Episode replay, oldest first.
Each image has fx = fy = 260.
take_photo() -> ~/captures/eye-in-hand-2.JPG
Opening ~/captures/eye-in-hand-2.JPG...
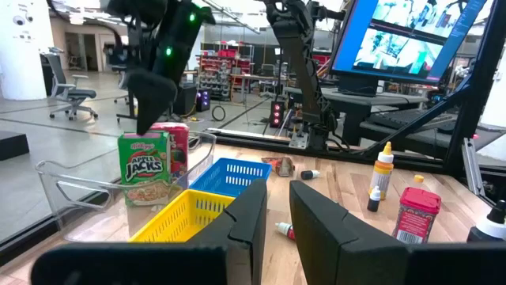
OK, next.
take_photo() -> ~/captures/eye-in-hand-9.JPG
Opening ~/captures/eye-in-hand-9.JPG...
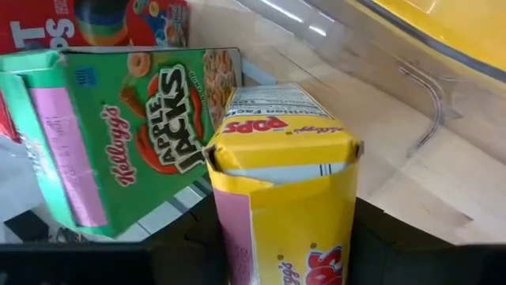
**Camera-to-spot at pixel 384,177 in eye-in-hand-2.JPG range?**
around 21.0 inches

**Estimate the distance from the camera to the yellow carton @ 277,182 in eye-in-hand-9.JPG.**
around 2.3 inches

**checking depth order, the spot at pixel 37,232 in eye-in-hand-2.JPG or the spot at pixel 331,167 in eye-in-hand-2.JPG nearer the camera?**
the spot at pixel 37,232 in eye-in-hand-2.JPG

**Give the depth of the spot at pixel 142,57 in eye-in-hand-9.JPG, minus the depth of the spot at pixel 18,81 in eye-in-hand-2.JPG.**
-136.4 inches

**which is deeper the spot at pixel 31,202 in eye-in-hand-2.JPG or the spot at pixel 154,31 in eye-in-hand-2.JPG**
the spot at pixel 31,202 in eye-in-hand-2.JPG

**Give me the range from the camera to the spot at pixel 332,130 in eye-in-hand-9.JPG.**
around 2.5 inches

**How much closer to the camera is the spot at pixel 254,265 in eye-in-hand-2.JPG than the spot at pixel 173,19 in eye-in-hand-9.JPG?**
4.3 inches

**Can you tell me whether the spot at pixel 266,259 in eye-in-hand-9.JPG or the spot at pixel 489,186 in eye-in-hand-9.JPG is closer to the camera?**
the spot at pixel 266,259 in eye-in-hand-9.JPG

